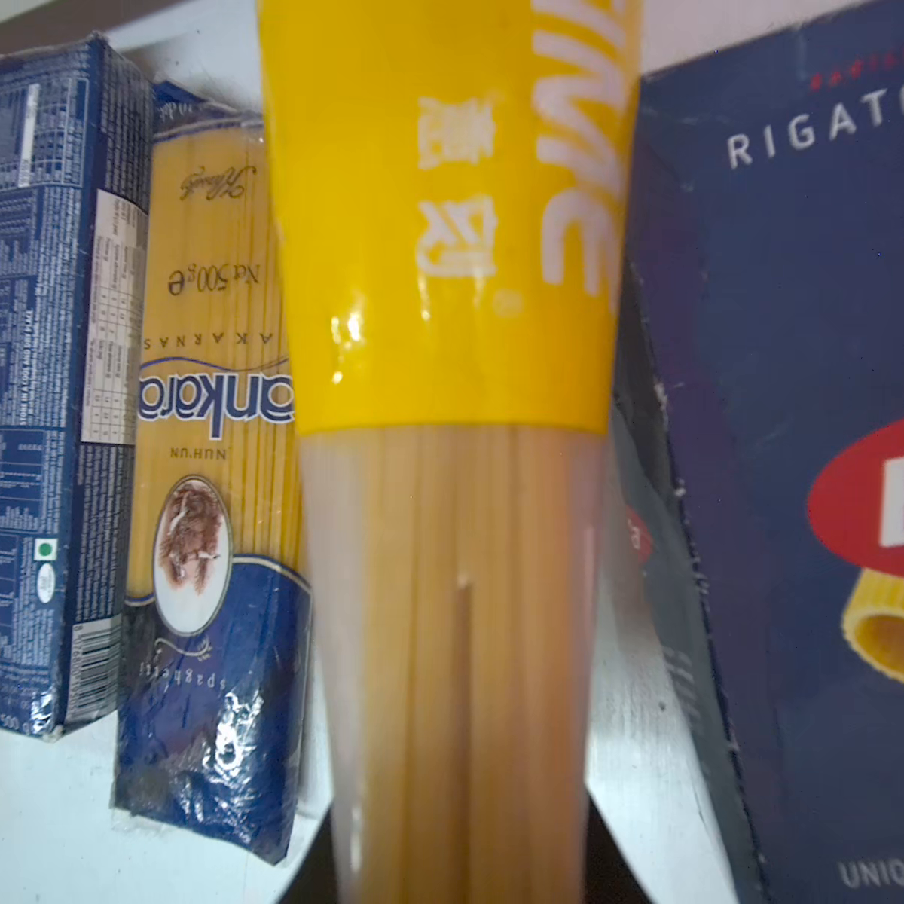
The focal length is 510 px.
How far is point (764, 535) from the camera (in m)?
0.107
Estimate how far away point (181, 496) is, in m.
0.198
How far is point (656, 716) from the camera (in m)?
0.174
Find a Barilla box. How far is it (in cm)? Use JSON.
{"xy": [47, 450], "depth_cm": 20.1}
